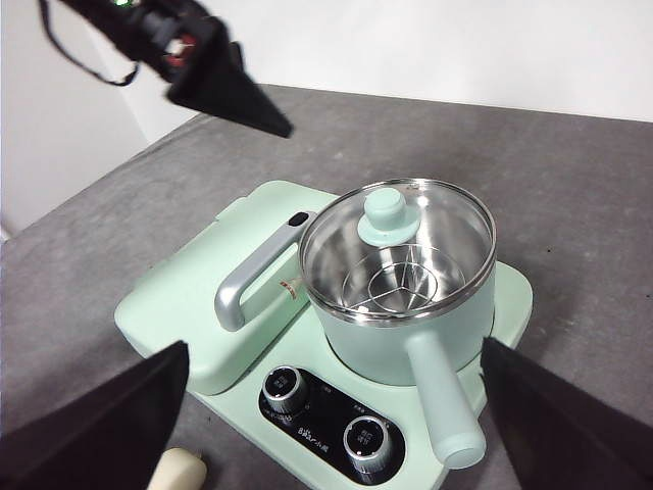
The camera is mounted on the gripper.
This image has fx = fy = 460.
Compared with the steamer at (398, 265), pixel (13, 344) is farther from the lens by 0.21 meters.
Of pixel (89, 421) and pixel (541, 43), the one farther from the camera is pixel (541, 43).
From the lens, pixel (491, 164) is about 0.65 meters away.
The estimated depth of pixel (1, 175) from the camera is 1.33 meters.
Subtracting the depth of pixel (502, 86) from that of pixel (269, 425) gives -0.36 meters.
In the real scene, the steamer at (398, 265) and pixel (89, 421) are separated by 0.32 meters, point to point.
